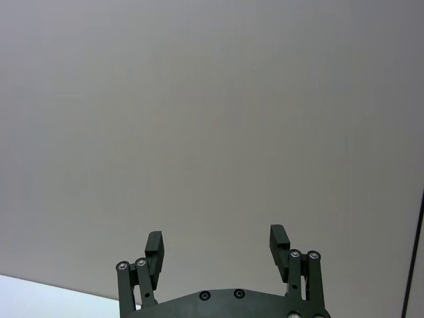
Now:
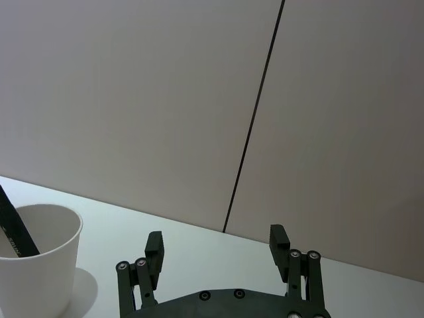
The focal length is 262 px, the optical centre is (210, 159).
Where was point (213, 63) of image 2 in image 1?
[355, 128]
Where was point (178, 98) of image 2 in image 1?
[306, 179]
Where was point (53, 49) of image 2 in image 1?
[140, 144]
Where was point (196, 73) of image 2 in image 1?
[330, 143]
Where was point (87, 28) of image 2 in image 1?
[178, 113]
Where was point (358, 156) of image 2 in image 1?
out of view
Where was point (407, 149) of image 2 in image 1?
out of view
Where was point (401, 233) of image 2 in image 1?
out of view
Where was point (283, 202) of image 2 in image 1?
out of view
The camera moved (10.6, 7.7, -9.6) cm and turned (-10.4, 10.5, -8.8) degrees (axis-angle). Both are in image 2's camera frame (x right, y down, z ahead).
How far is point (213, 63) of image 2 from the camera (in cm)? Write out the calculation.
Same point in image 1: (355, 128)
Lens distortion: small
With the camera's turn undone = (355, 128) rotated by (10.4, -10.5, 8.8) degrees = (307, 101)
Shift in x = 307 - 213 = 94 px
Pixels from centre = 307 - 210 = 97 px
Depth = (focal length × move right - pixels from centre × move ahead) / shift = (262 × 10.6 - 97 × (-9.6)) / 94 = (2777.2 - (-931.2)) / 94 = 3708.4 / 94 = 39.5 cm
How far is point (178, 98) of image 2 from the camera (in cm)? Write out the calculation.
Same point in image 1: (306, 179)
Lens distortion: small
With the camera's turn undone = (306, 179) rotated by (10.4, -10.5, 8.8) degrees = (254, 142)
Shift in x = 254 - 178 = 76 px
Pixels from centre = 254 - 210 = 44 px
Depth = (focal length × move right - pixels from centre × move ahead) / shift = (262 × 10.6 - 44 × (-9.6)) / 76 = (2777.2 - (-422.4)) / 76 = 3199.6 / 76 = 42.1 cm
